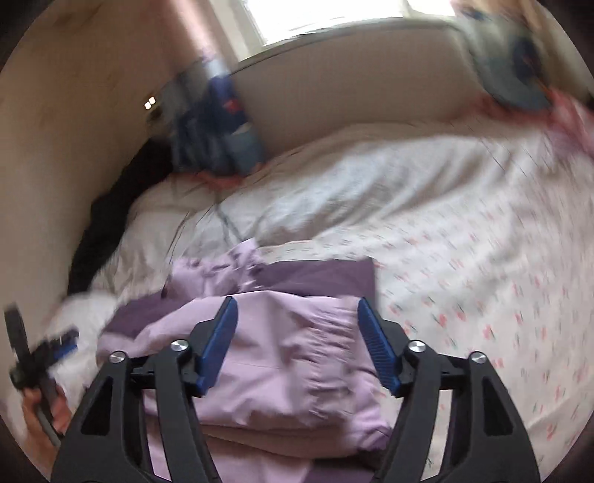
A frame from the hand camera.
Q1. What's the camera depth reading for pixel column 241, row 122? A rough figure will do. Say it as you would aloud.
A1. sixty-eight centimetres

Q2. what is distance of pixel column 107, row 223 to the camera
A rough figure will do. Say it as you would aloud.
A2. fifty-six centimetres

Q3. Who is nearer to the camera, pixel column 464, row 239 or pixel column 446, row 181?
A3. pixel column 464, row 239

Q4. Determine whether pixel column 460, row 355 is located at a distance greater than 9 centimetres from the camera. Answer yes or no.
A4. yes

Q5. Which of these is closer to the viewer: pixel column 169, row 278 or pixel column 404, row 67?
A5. pixel column 169, row 278

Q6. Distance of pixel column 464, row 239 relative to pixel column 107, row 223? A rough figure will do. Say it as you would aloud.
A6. ninety-two centimetres

